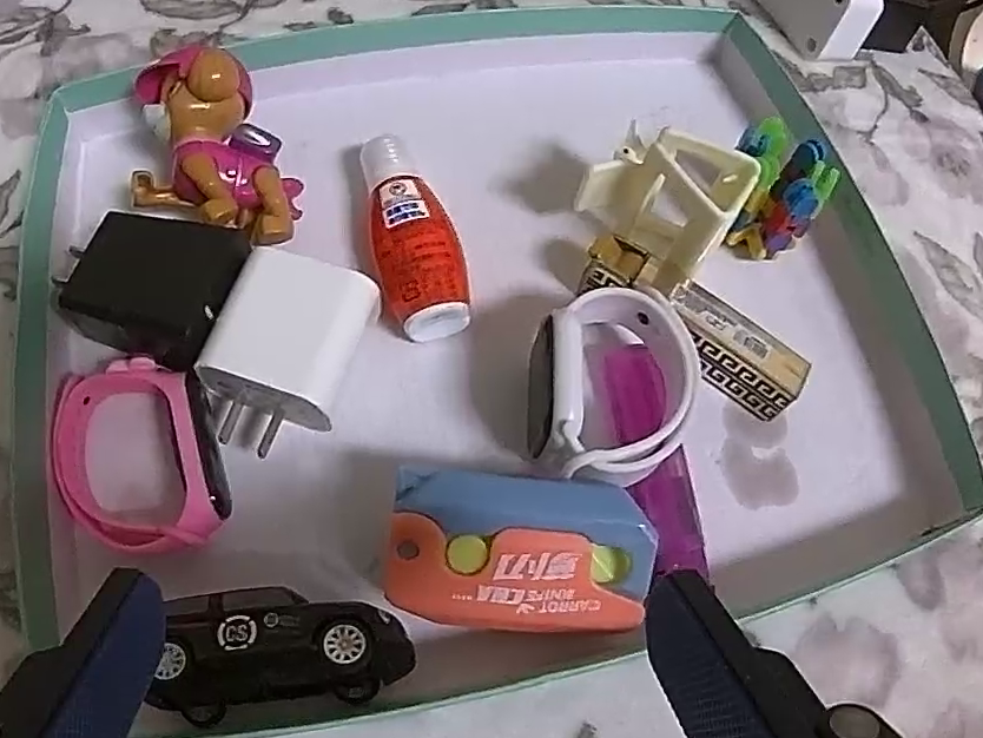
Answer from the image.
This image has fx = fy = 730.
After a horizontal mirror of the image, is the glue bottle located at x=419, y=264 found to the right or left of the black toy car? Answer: Left
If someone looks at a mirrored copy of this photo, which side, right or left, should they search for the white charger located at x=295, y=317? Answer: Right
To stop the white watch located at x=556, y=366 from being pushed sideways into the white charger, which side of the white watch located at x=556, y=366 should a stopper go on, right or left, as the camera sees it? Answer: Left
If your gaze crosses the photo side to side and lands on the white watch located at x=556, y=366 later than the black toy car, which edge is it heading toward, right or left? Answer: Right
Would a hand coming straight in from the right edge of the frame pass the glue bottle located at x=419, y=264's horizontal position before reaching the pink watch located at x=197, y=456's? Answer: Yes
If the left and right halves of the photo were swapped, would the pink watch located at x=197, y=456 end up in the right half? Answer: Yes
